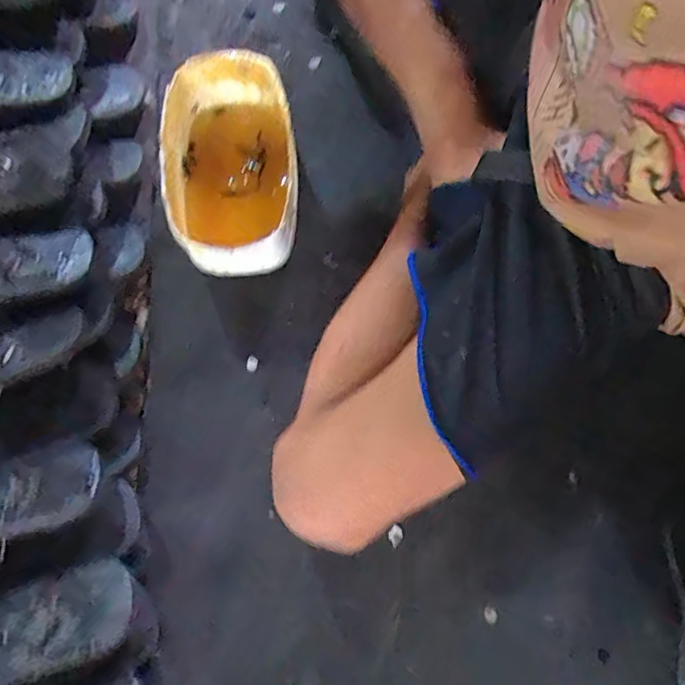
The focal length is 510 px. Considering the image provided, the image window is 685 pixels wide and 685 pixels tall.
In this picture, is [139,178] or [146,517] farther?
[139,178]

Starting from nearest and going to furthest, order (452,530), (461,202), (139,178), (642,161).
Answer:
(642,161) < (461,202) < (452,530) < (139,178)

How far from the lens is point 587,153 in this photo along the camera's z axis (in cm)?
29.9

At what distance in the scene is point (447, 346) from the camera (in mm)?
426

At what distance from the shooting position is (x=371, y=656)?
504mm

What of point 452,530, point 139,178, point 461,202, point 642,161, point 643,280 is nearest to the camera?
point 642,161

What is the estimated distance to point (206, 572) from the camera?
0.507 m

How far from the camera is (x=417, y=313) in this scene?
1.514 ft

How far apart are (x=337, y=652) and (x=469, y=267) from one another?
391 mm

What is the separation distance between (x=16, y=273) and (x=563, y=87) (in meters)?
0.494

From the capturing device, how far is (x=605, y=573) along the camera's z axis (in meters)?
0.496

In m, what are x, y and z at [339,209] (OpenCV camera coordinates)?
(-0.003, -0.161, 0.622)

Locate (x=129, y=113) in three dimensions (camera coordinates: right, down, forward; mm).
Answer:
(-246, -263, 592)

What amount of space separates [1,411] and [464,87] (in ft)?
1.713

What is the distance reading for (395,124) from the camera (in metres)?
0.628

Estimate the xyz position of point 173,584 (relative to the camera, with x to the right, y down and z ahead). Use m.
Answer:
(-0.163, 0.233, 0.495)

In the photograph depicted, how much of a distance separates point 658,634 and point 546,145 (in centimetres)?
45.4

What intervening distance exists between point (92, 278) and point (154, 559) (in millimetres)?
284

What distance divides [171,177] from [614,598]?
0.593 m

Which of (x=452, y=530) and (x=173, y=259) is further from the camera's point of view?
(x=173, y=259)

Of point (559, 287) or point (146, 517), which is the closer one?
point (559, 287)

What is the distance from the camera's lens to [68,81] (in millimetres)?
550

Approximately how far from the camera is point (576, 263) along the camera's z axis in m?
0.418
